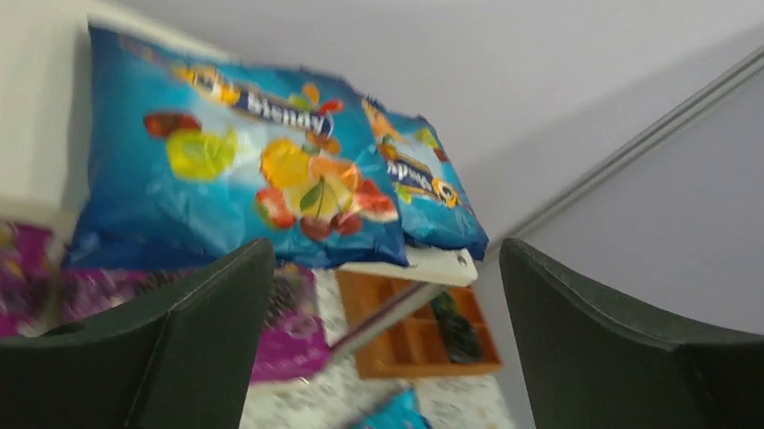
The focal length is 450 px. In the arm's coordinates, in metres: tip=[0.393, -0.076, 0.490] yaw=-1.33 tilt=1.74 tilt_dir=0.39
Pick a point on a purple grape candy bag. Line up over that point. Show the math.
Purple grape candy bag: at (0, 276)
Going straight down, the gripper lands at: (197, 398)
Error right in the image ~ -0.130 m
Error up in the image ~ 0.148 m
Image right, in the arm's axes = (cos(yaw), sin(yaw)) = (cos(-1.33), sin(-1.33)) = (0.238, -0.971)
Image up, in the arm's axes = (-sin(yaw), cos(yaw)) = (0.971, 0.238)
Move = error right * image right + error up * image up = -0.130 * (0.238, -0.971) + 0.148 * (0.971, 0.238) = (0.113, 0.161) m
Goal = tip + move = (0.393, -0.076) + (0.113, 0.161) = (0.506, 0.085) m
Distance to move = sqrt(0.113**2 + 0.161**2) = 0.197 m
Lined up to begin with (within 0.02 m)? 0.197 >= 0.02, so no
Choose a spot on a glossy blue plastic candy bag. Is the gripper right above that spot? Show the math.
Glossy blue plastic candy bag: at (234, 159)
Going straight down, the gripper lands at: (197, 398)
Error right in the image ~ -0.041 m (measured parallel to the ground, though from here the point appears right of the landing spot)
Error up in the image ~ 0.115 m
Image right, in the arm's axes = (cos(yaw), sin(yaw)) = (cos(-1.33), sin(-1.33)) = (0.238, -0.971)
Image up, in the arm's axes = (-sin(yaw), cos(yaw)) = (0.971, 0.238)
Move = error right * image right + error up * image up = -0.041 * (0.238, -0.971) + 0.115 * (0.971, 0.238) = (0.102, 0.067) m
Goal = tip + move = (0.393, -0.076) + (0.102, 0.067) = (0.495, -0.009) m
Distance to move = sqrt(0.102**2 + 0.067**2) = 0.122 m
Lined up (within 0.02 m)? 0.122 >= 0.02, so no
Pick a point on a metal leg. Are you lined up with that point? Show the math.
Metal leg: at (410, 299)
Going straight down, the gripper lands at: (197, 398)
Error right in the image ~ 0.198 m
Error up in the image ~ 0.199 m
Image right, in the arm's axes = (cos(yaw), sin(yaw)) = (cos(-1.33), sin(-1.33)) = (0.238, -0.971)
Image up, in the arm's axes = (-sin(yaw), cos(yaw)) = (0.971, 0.238)
Move = error right * image right + error up * image up = 0.198 * (0.238, -0.971) + 0.199 * (0.971, 0.238) = (0.240, -0.145) m
Goal = tip + move = (0.393, -0.076) + (0.240, -0.145) = (0.633, -0.221) m
Distance to move = sqrt(0.240**2 + (-0.145)**2) = 0.280 m
Lined up (within 0.02 m)? 0.280 >= 0.02, so no
